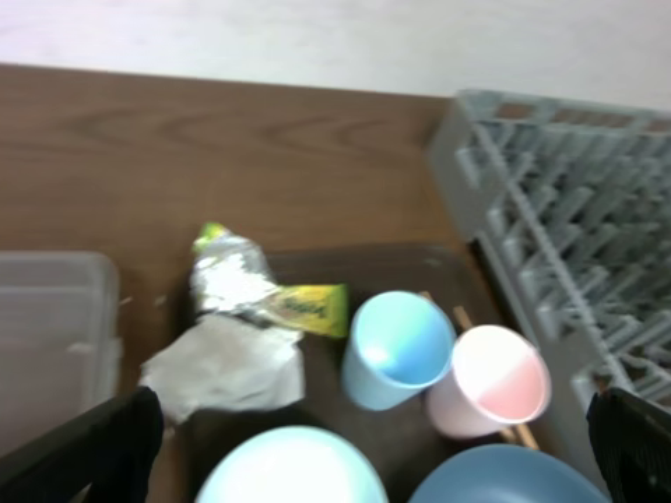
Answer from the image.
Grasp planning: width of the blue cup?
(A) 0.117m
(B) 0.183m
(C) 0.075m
C

